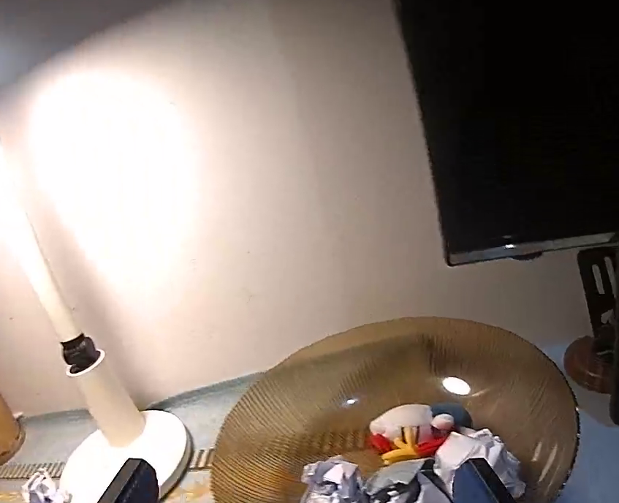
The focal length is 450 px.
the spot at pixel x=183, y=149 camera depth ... 15.8 in
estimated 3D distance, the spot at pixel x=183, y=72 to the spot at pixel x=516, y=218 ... 11.8 in
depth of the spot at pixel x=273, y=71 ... 14.7 in
